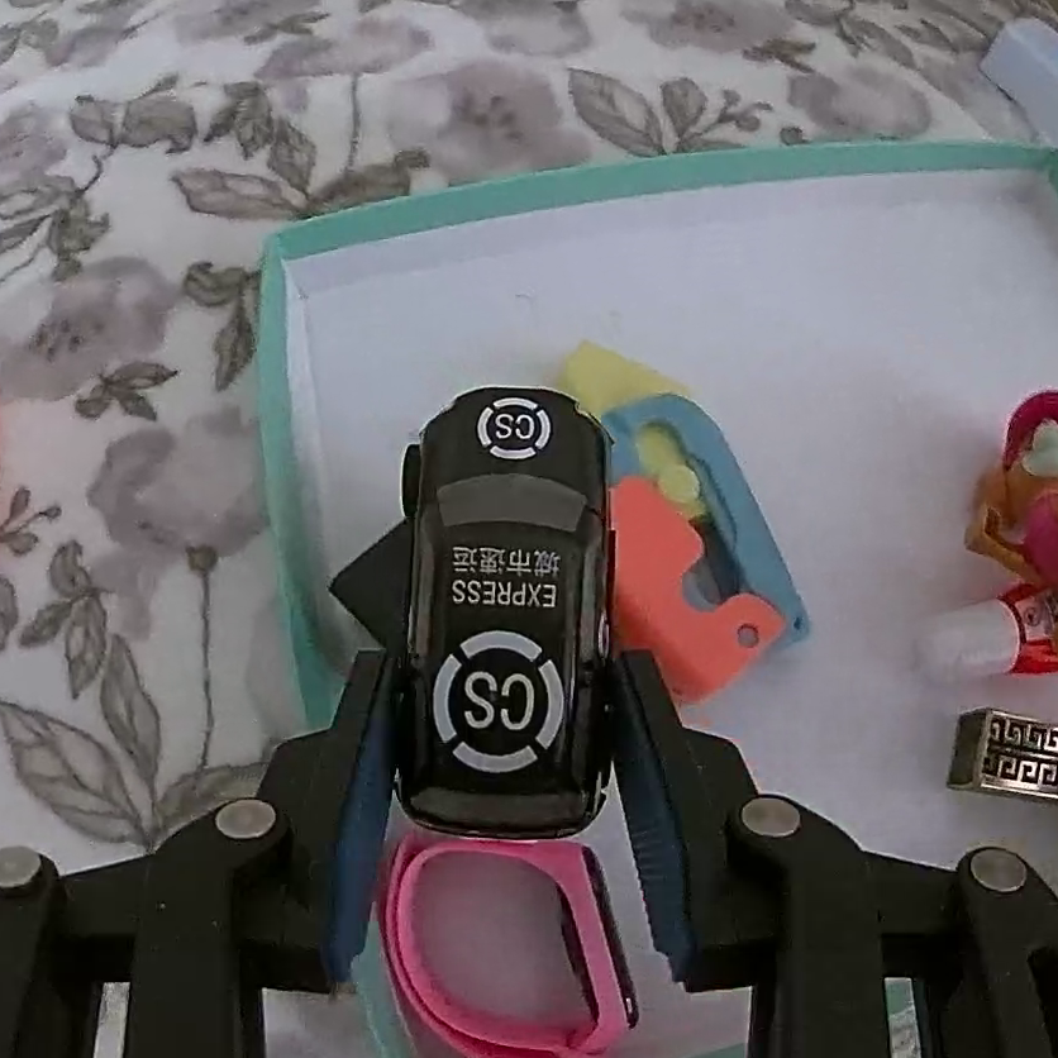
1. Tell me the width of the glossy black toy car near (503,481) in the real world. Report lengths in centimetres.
~2.8 cm
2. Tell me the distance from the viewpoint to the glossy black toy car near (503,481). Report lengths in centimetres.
~11.4 cm
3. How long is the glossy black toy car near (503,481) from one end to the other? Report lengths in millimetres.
~68 mm
